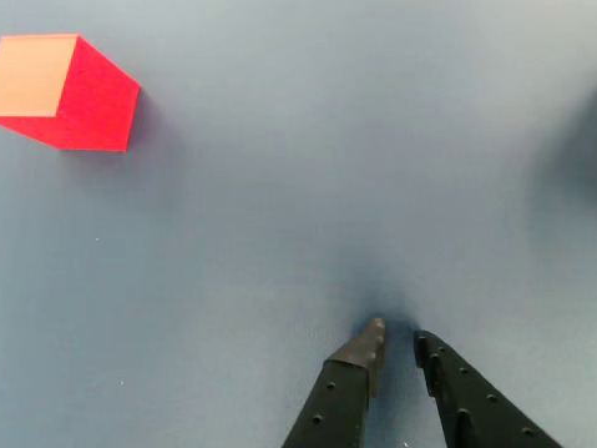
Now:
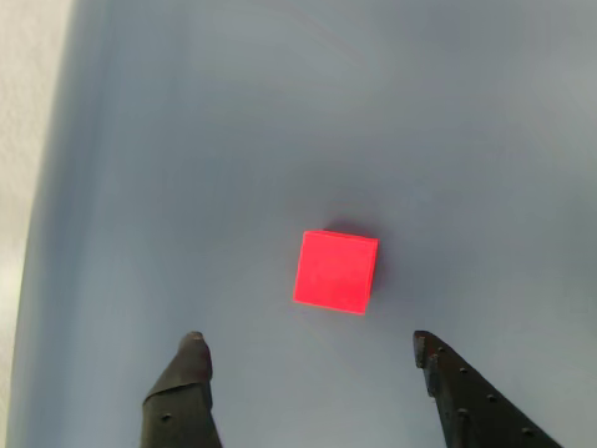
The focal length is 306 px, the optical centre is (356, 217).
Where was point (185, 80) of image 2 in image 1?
out of view
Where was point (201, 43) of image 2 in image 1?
out of view
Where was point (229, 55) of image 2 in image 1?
out of view
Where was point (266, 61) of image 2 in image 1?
out of view
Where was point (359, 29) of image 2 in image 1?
out of view
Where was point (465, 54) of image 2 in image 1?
out of view
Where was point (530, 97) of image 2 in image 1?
out of view
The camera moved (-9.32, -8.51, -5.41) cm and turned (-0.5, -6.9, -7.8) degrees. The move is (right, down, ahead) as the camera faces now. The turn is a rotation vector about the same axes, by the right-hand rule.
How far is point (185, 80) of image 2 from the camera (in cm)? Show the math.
In image 1: out of view, so can't triangulate
Depth ≈ 20.0 cm
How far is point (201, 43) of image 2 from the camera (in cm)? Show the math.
In image 1: out of view, so can't triangulate
Depth ≈ 19.8 cm
